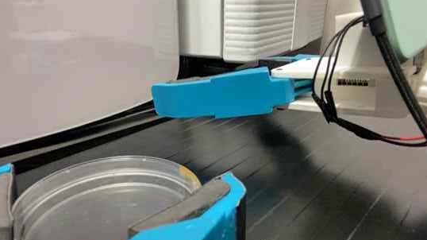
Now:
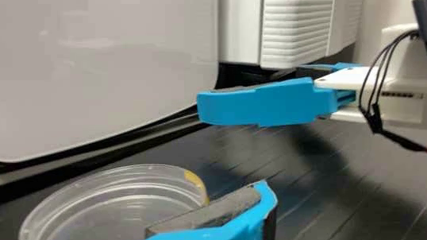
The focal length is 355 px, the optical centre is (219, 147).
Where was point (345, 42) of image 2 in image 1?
[311, 37]
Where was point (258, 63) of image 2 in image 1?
[221, 56]
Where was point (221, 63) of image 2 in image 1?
[182, 56]
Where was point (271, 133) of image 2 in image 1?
[234, 125]
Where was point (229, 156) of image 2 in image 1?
[189, 149]
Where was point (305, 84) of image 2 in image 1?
[261, 73]
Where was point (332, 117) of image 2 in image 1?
[290, 107]
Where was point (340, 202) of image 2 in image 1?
[297, 192]
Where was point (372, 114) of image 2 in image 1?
[326, 102]
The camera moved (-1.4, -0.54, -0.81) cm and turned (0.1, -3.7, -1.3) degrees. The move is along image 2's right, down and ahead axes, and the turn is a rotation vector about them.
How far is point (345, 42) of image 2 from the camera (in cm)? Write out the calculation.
Match in image 1: (311, 37)
Lens distortion: small
Corrected for the turn = (311, 37) rotated by (-0.1, 3.7, 1.3) degrees = (338, 38)
Parallax in x = 338 - 345 = -7 px, too small to triangulate
Depth by eye ≈ 56.8 cm
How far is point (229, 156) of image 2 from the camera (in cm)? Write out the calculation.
Match in image 1: (189, 149)
Lens distortion: small
Corrected for the turn = (189, 149) rotated by (-0.1, 3.7, 1.3) degrees = (212, 149)
Parallax in x = 212 - 229 = -17 px
Pixels from centre = 212 - 219 = -7 px
Depth = (focal length · move right - pixels from centre · move ahead) / parallax = (355 · (-1.4) - (-7) · (-0.81)) / (-17) = (-497 - 5.67) / (-17) = -502.67 / (-17) = 29.6 cm
